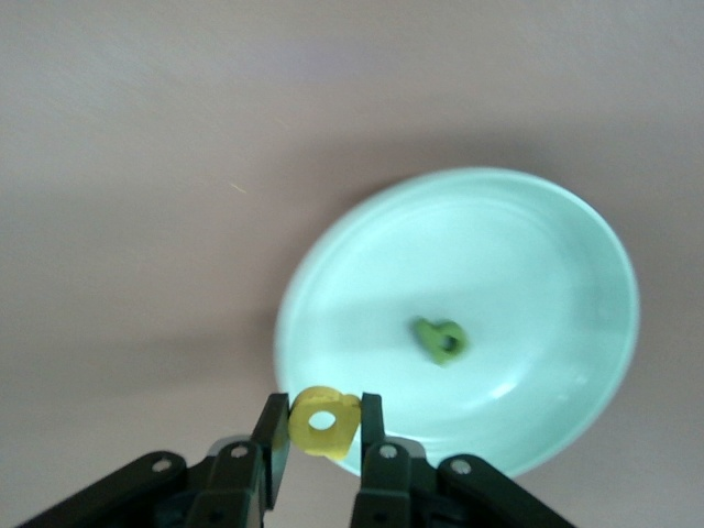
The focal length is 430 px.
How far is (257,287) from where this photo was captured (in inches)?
9.39

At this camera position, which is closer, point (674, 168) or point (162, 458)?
point (162, 458)

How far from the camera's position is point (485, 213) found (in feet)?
0.73

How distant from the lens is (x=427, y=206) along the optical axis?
218mm

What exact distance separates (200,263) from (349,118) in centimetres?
11.0

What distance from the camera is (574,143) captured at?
0.738 ft

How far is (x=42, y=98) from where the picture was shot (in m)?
0.20

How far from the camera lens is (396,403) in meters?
0.27

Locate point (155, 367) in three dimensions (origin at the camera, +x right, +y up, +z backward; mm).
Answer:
(-118, -61, -251)

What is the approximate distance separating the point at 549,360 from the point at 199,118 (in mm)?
241

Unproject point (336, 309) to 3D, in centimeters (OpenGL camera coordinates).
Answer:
(-1.0, -2.4, -23.7)

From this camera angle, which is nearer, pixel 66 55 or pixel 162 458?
pixel 162 458

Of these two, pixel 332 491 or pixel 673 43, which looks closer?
pixel 673 43

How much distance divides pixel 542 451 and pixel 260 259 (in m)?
0.21

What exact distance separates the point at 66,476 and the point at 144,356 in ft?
0.35

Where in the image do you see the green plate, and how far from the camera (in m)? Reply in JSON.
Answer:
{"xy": [528, 253], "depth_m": 0.236}

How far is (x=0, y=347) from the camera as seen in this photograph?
0.784ft

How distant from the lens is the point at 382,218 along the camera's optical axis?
0.22 m
